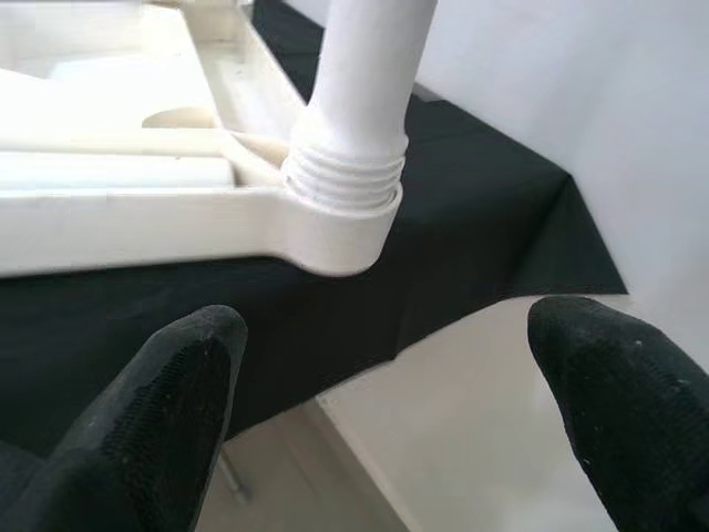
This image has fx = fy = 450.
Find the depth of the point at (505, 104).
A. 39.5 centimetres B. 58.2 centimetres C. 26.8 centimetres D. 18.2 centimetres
A.
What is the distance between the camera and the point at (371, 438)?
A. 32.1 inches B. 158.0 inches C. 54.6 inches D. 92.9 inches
A.
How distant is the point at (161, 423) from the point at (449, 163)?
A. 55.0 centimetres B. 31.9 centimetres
B.
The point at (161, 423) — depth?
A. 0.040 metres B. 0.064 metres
B.
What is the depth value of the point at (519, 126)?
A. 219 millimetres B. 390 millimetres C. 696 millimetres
B.
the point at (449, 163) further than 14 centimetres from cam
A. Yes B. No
A.
